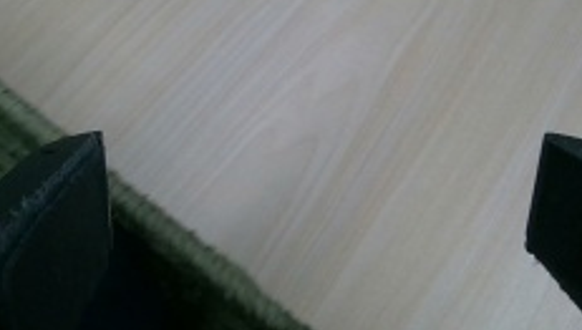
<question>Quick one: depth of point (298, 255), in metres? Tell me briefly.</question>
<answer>About 0.264 m from the camera.</answer>
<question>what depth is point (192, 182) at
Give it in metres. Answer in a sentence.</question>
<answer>It's 0.275 m away.</answer>
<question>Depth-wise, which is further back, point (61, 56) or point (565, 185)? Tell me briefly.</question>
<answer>Point (61, 56), by depth.</answer>
